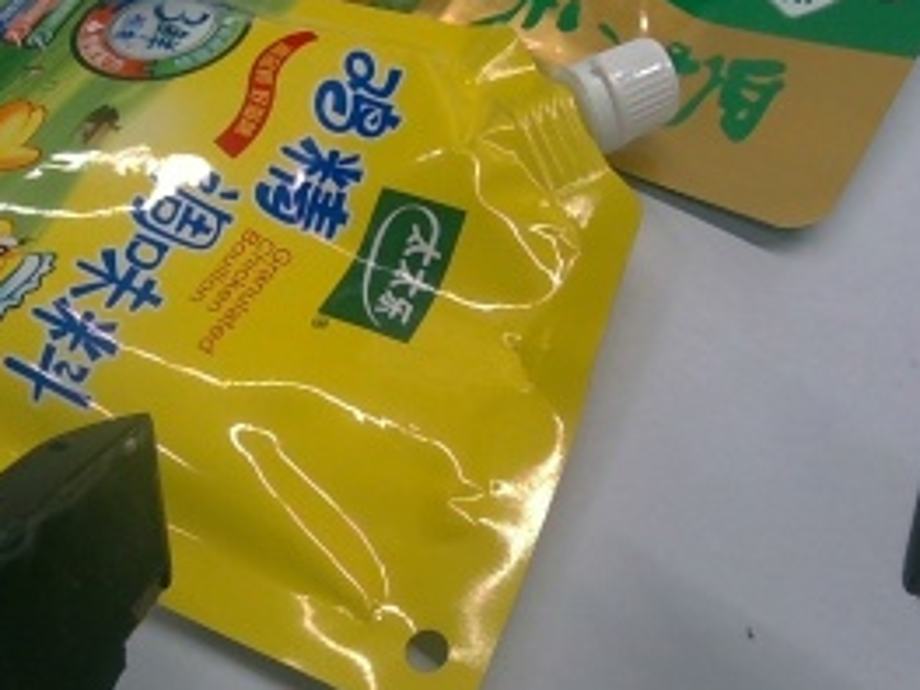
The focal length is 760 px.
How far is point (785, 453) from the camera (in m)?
0.146
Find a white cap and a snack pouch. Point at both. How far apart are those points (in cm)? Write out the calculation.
White cap: at (624, 82), depth ≈ 16.3 cm
Snack pouch: at (218, 204), depth ≈ 15.4 cm
Gap in the image plane ≈ 8.9 cm
Depth gap = 16.3 − 15.4 = 0.9 cm
Total distance = √(gap in the image plane² + depth gap²) = √(8.9² + 0.9²) = 8.9 cm
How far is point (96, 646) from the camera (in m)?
0.072
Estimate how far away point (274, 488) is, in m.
0.130
